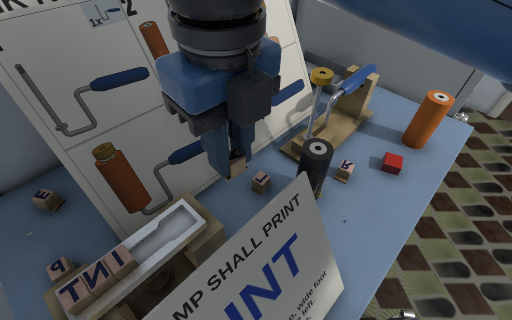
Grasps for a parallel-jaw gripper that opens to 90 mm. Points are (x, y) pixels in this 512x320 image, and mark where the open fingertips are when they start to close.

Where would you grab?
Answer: [[412, 105], [451, 120]]

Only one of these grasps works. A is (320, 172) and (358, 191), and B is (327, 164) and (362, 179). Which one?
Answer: B

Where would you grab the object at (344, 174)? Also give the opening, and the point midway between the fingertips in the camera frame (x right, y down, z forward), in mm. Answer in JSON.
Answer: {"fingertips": [[326, 165], [362, 182]], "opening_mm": 62, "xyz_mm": [144, 22, 430]}

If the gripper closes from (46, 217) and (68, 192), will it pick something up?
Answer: No

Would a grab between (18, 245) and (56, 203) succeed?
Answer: No

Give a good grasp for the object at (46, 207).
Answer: [[39, 215], [60, 191]]

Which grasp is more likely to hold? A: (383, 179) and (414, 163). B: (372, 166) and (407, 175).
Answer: B

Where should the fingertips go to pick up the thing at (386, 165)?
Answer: [[374, 161], [406, 170]]

